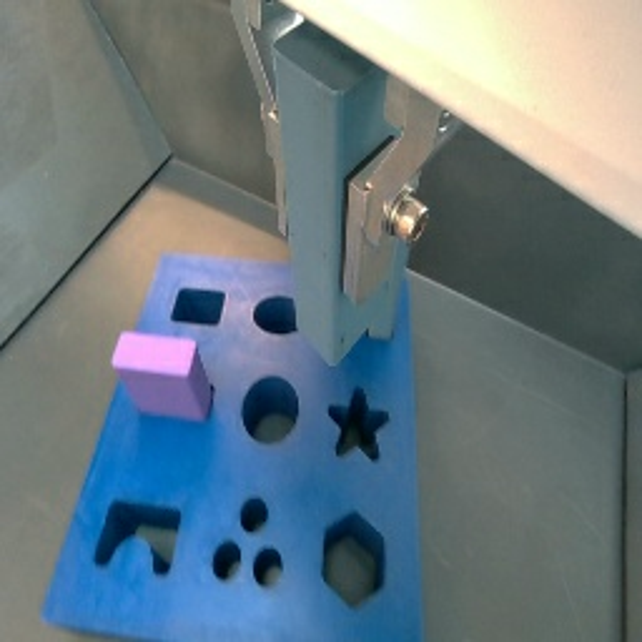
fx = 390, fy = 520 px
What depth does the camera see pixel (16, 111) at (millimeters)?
Approximately 393 mm
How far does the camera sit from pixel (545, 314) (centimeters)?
Approximately 37.6 cm
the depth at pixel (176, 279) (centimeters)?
Approximately 35.1 cm
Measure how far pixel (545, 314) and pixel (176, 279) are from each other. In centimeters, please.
Approximately 34.9 cm
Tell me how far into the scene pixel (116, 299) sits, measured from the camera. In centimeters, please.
Approximately 40.3 cm
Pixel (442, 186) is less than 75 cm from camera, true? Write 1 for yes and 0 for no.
1
